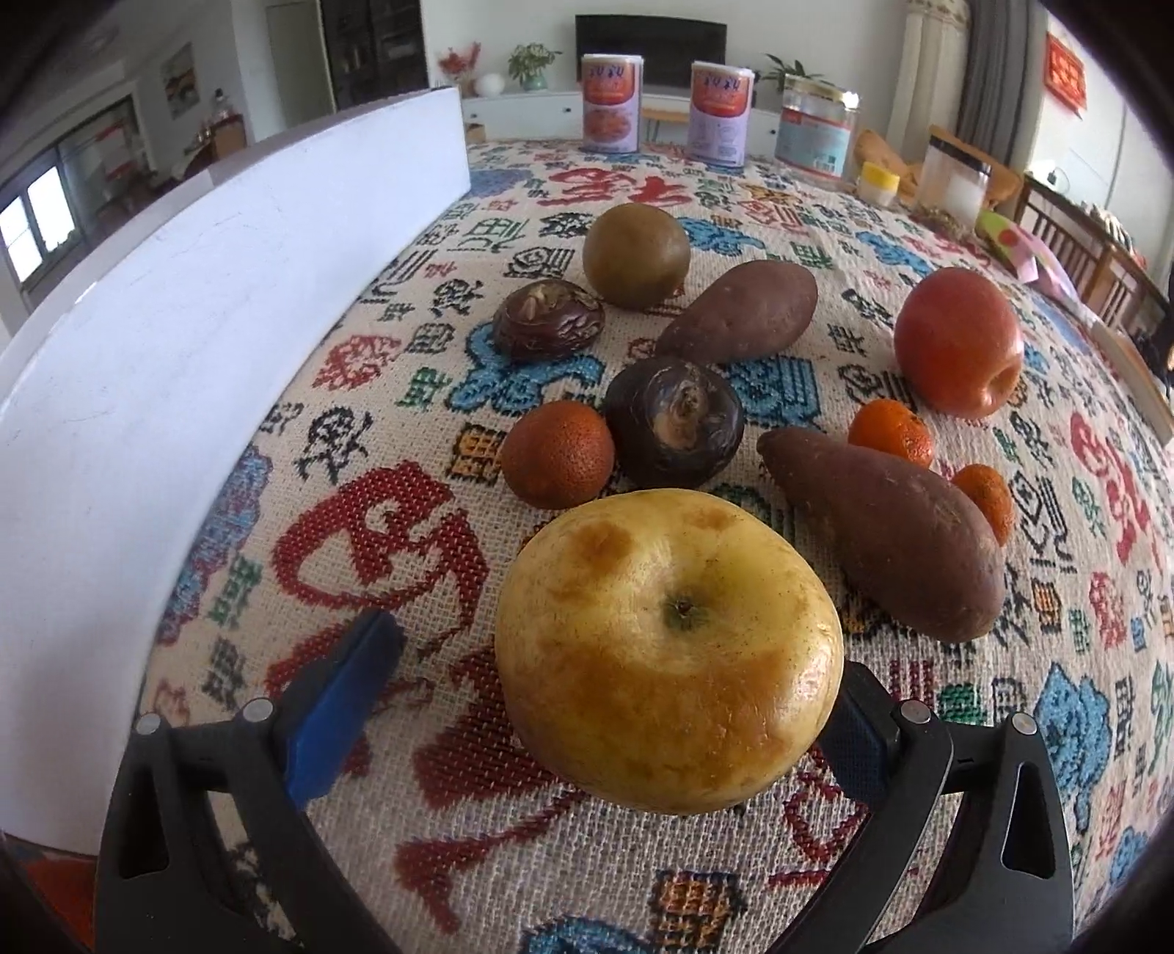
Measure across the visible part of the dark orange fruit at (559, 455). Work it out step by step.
Real span ≈ 3.1 cm
Edges: (505, 478), (610, 434)
Apparent span = √((610 − 505)² + (478 − 434)²) = 114 px
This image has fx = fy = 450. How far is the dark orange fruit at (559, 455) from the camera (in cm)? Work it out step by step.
Distance = focal length × real span ÷ apparent span = 450 × 3.1 ÷ 114 = 12.2 cm
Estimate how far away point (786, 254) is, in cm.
24.2
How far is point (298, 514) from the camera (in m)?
0.134
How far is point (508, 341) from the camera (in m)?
0.163
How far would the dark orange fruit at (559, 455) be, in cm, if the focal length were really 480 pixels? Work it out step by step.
Distance = focal length × real span ÷ apparent span = 480 × 3.1 ÷ 114 = 13.1 cm
